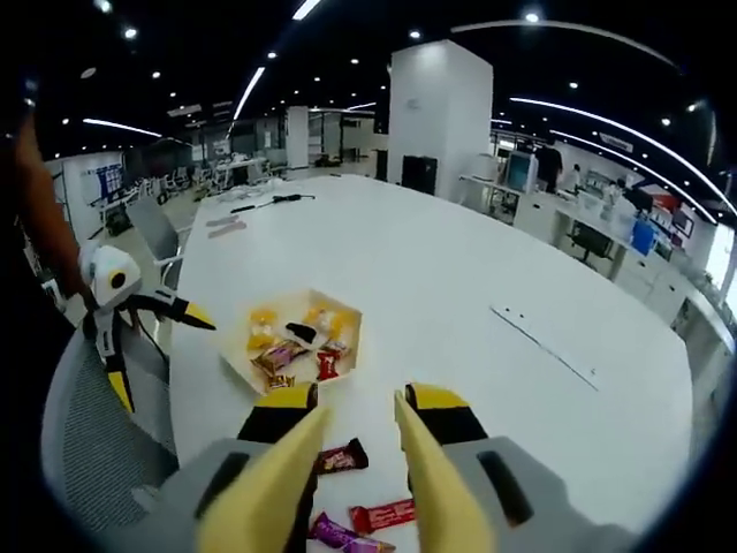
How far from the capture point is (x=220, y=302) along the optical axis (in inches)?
17.14

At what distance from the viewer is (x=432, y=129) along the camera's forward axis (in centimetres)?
244.5

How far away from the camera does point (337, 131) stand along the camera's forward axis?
5652 mm

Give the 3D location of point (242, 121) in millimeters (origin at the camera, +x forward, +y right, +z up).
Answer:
(4829, -3232, 4180)

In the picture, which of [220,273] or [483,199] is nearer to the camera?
[220,273]

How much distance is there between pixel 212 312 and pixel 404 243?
0.529m

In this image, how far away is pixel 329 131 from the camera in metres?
5.588

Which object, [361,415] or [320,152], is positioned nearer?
[361,415]

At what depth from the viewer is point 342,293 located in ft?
1.566

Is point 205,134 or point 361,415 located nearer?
point 361,415

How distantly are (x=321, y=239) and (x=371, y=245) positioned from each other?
0.494ft

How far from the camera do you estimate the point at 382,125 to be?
3.170 metres

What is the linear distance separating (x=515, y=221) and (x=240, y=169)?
208.24 inches

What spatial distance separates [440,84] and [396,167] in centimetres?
135.1

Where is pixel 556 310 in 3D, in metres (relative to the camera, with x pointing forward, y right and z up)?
(0.427, 0.443, -0.072)

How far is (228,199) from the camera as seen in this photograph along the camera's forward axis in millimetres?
1189

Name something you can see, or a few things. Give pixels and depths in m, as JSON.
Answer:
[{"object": "dark bar", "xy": [340, 459], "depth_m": 0.202}, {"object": "white pillar", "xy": [443, 115], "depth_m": 2.246}]

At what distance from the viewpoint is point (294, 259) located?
1.938 feet
